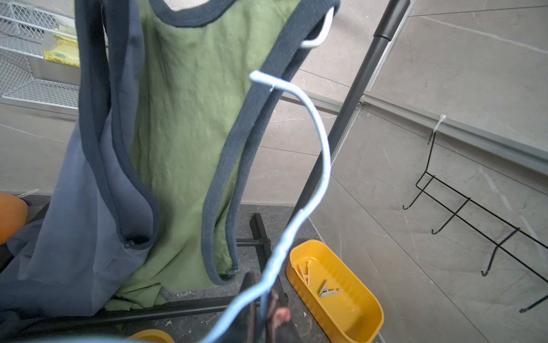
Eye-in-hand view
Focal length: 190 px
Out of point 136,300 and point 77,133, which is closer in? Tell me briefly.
Between point 136,300 and point 77,133, the lens is nearest to point 77,133.
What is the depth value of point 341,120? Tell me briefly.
From the viewpoint of this photo, point 341,120 is 34.1cm away.
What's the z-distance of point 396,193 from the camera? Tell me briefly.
The camera sees point 396,193 at a depth of 55.5cm.
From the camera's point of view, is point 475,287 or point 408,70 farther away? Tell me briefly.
For point 408,70 versus point 475,287, the deeper object is point 408,70.
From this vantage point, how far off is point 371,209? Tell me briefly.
Along the camera's viewing axis, point 371,209 is 62.4cm out.
